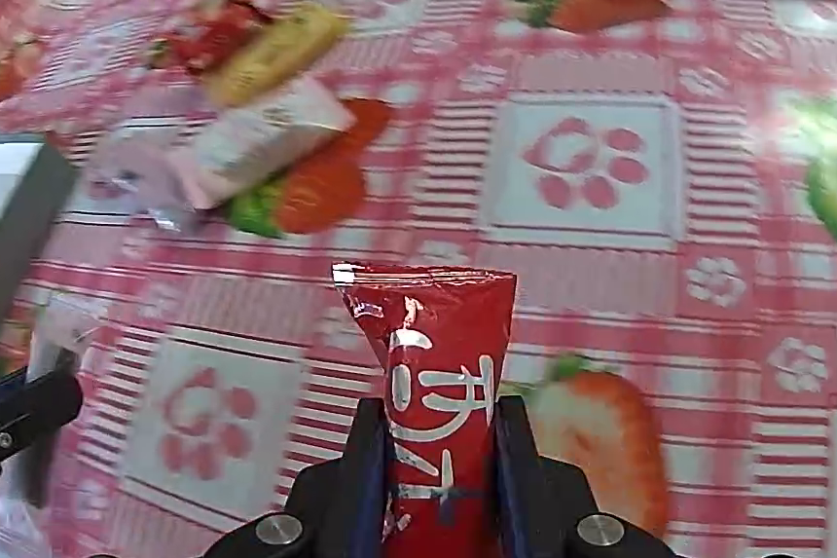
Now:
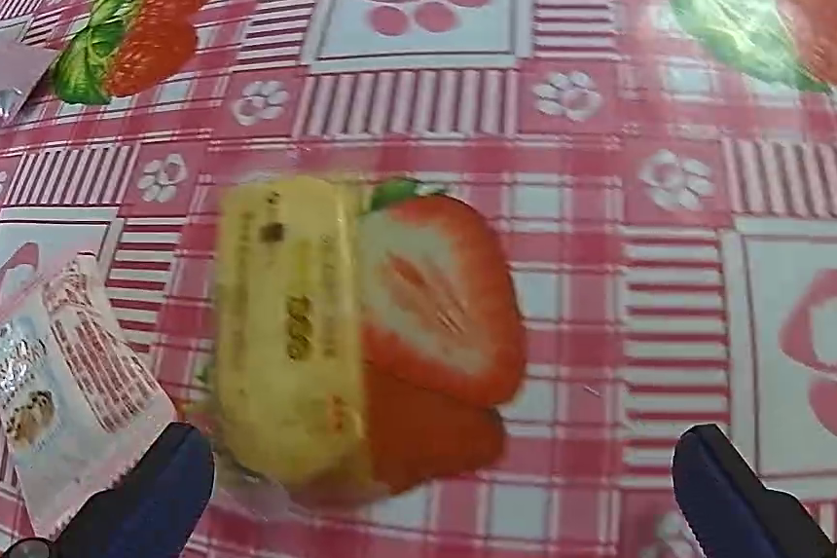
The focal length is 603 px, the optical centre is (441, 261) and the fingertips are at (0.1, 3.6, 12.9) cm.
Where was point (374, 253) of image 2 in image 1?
[551, 422]
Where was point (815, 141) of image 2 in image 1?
out of view
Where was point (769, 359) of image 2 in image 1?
out of view
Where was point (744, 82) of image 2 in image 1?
out of view
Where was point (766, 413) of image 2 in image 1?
out of view
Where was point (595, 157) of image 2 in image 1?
[736, 342]
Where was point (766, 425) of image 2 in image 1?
out of view
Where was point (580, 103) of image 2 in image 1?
[725, 289]
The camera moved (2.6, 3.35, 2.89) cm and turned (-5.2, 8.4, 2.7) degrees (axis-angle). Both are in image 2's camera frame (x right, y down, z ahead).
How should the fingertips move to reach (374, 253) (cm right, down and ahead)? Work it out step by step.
Same point in image 1: (551, 422)
Lens distortion: small
With the camera's turn undone = (551, 422) rotated by (5.2, -8.4, -2.7) degrees = (466, 359)
Shift in y = 359 - 253 = 106 px
Pixels from centre = 359 - 261 = 98 px
Depth = (focal length · move down - pixels from centre · move ahead) / shift = (603 · 3.35 - 98 · 2.89) / 106 = (2020.05 - 283.22) / 106 = 1736.83 / 106 = 16.4 cm
Right of the camera = (x - centre x) · depth / focal length = (374 - 441) · 16.4 / 603 = -1.8 cm
Down from the camera = (y - centre y) · depth / focal length = (253 - 261) · 16.4 / 603 = -0.2 cm
Offset = (right, down, depth) - fingertips = (-1.8, -0.2, 16.4) - (0.1, 3.6, 12.9) = (-1.9, -3.8, 3.5) cm
Between the fingers? no
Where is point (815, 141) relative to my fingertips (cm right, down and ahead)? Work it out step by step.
Same point in image 1: out of view, so can't triangulate
Estimated depth ≈ 14.8 cm
Right of the camera ≈ 10.8 cm
Down from the camera ≈ -3.5 cm
Offset = (right, down, depth) - fingertips = (10.8, -3.5, 14.8) - (0.1, 3.6, 12.9) = (10.7, -7.1, 1.9) cm
Between the fingers? no
